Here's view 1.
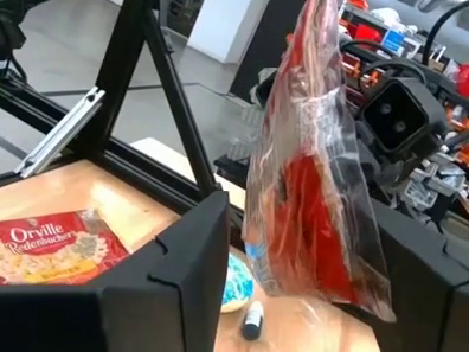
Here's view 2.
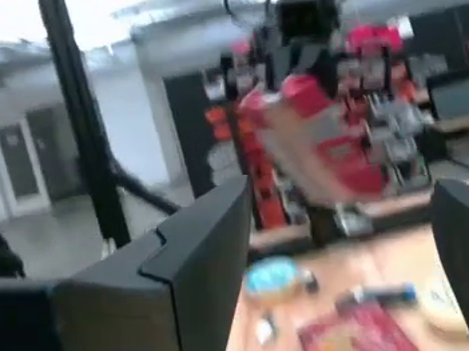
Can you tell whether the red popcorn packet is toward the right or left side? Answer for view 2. right
